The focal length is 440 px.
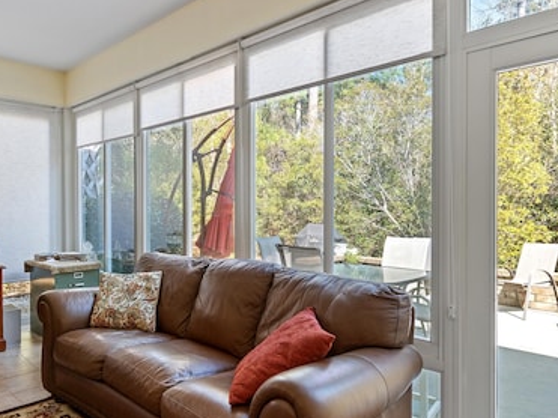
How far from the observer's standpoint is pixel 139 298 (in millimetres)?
2817

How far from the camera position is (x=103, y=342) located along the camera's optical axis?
2392mm

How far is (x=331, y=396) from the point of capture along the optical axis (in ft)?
4.70

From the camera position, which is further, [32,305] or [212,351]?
[32,305]

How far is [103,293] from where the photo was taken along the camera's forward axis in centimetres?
282

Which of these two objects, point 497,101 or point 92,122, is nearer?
point 497,101

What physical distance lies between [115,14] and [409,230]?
9.75ft

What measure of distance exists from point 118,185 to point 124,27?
1.59m

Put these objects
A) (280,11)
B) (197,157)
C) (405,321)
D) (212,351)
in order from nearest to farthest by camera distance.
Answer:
1. (405,321)
2. (212,351)
3. (280,11)
4. (197,157)

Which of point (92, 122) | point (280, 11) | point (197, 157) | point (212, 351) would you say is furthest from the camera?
point (92, 122)

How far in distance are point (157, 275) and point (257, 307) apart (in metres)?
0.88

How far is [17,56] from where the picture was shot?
4.45 meters

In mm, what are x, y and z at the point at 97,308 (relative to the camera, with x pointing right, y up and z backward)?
(-1209, -663, -2762)

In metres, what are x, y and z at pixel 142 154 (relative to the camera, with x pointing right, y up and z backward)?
(-1.36, 0.54, -4.18)

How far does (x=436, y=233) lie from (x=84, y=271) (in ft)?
10.8

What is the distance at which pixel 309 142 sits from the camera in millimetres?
2855

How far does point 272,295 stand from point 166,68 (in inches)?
93.7

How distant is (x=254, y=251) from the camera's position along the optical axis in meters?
3.12

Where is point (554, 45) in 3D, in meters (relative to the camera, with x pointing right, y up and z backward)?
(1.13, 0.68, -1.98)

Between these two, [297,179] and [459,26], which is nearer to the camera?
[459,26]

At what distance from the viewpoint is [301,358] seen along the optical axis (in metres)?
1.77

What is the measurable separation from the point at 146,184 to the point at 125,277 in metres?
1.46

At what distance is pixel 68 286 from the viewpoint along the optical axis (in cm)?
398
